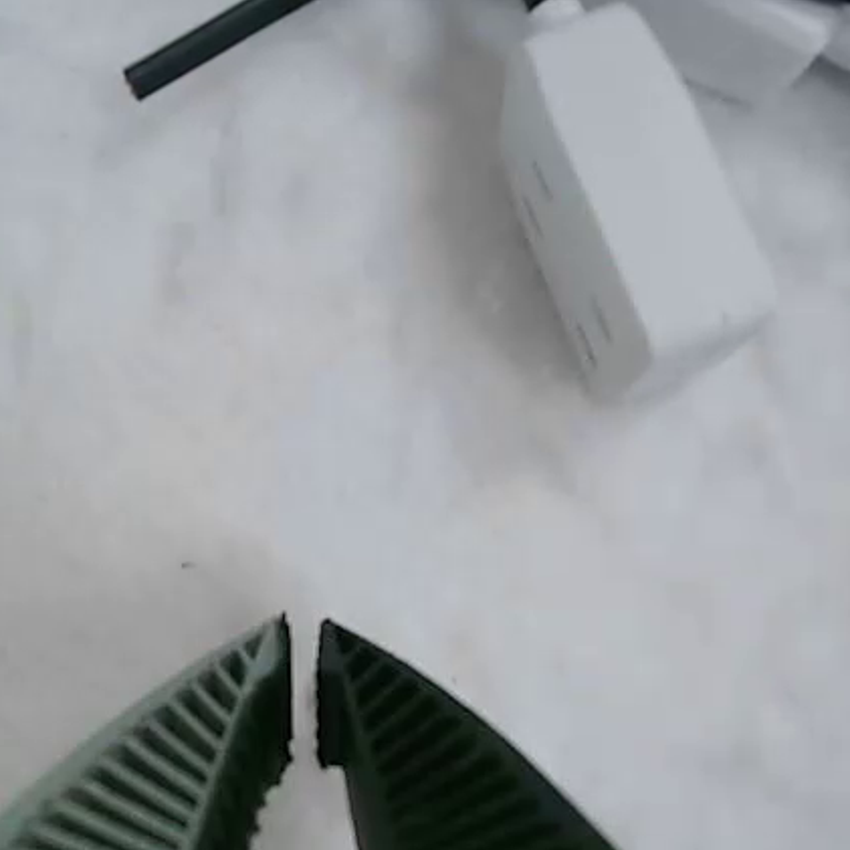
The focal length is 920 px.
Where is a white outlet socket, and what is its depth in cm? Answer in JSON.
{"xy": [632, 196], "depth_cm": 13.5}
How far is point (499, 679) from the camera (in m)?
0.151
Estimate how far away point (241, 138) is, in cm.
16.0
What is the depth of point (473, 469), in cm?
15.5
